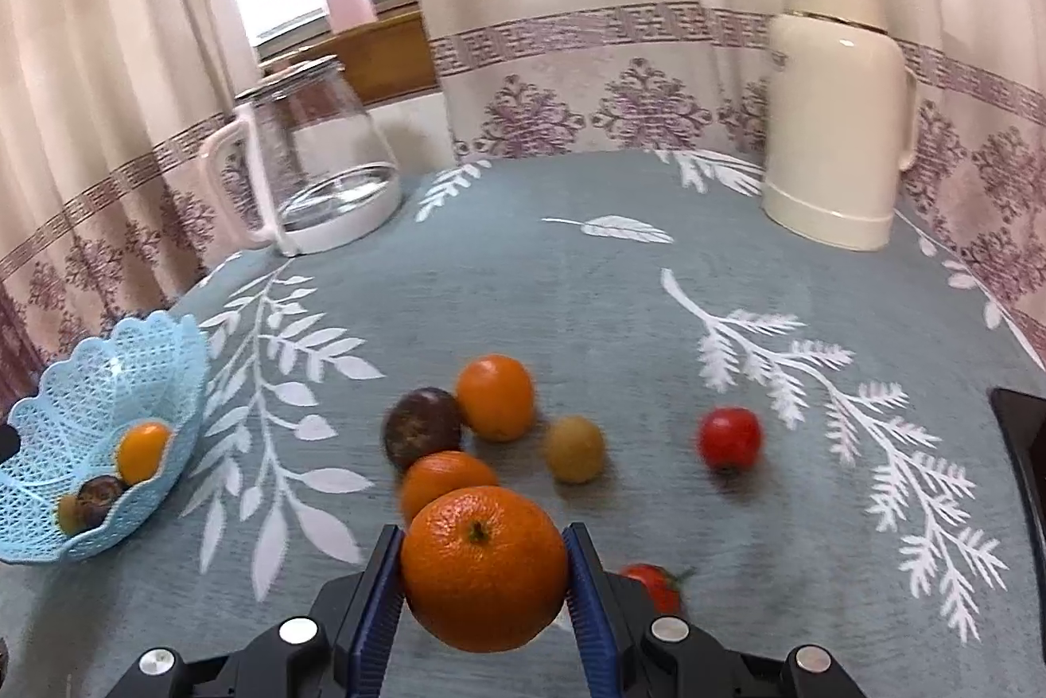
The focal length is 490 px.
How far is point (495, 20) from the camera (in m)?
0.437
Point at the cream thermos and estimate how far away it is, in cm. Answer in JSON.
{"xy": [835, 103], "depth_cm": 23.0}
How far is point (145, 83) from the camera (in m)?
0.477
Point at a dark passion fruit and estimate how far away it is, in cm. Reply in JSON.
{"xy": [421, 426], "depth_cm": 21.3}
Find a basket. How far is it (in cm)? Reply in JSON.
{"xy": [91, 381], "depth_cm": 30.2}
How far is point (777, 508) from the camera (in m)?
0.171
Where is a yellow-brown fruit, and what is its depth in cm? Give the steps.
Pixel: (574, 449)
Edges: (570, 415), (578, 484)
Size in the image = sqrt((578 - 570)^2 + (484 - 415)^2) = 69 px
Real size: about 2.9 cm
Depth = focal length * real size / size in the image = 490 * 2.9 / 69 = 20.6 cm
